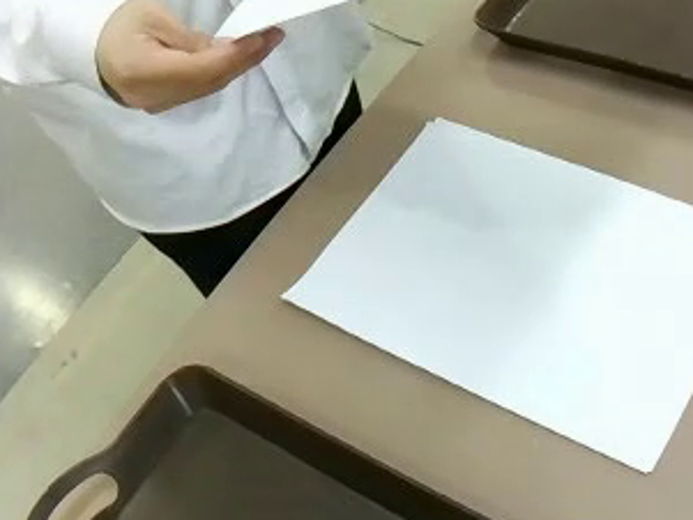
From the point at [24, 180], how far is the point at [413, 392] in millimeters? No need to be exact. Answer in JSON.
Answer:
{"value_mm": 2044}
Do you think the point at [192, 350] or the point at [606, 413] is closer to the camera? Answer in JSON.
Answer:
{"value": "point at [606, 413]"}
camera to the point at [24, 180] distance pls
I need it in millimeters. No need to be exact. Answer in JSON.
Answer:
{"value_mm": 2313}
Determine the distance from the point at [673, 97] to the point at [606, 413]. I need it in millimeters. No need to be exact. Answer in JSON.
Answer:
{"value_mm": 309}
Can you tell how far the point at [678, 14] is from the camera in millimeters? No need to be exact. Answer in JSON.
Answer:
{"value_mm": 728}
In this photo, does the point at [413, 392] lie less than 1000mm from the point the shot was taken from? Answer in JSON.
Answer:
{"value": true}
